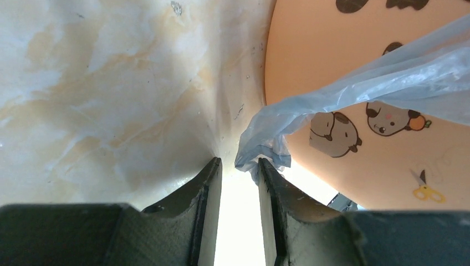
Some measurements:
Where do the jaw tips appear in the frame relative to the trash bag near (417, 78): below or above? below
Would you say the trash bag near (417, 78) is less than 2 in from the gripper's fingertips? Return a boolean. false
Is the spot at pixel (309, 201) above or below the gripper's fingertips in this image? below
